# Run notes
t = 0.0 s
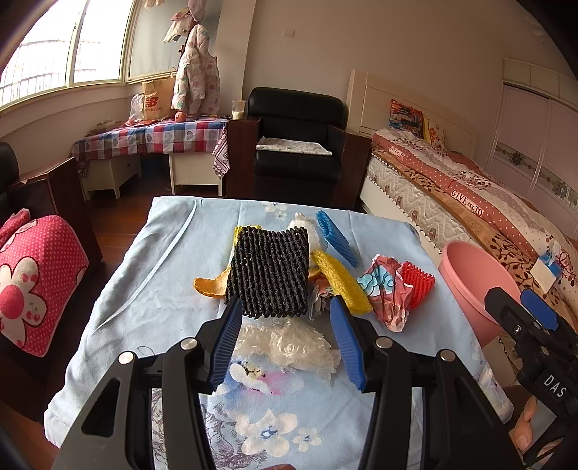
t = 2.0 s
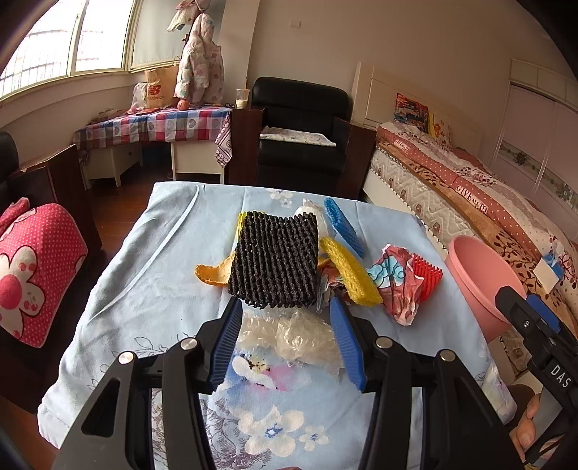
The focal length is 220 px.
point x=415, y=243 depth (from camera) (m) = 0.37
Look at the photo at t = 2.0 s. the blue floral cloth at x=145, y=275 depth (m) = 0.23
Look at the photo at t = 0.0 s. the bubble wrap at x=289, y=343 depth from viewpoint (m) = 0.18
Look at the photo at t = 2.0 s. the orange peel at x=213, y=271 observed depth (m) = 0.24
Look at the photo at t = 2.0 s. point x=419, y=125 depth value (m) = 1.58
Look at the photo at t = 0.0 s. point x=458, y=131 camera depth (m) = 1.73
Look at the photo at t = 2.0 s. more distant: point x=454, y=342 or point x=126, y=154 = point x=126, y=154
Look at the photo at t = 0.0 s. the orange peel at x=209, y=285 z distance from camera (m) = 0.25
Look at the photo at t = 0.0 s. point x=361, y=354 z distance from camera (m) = 0.07
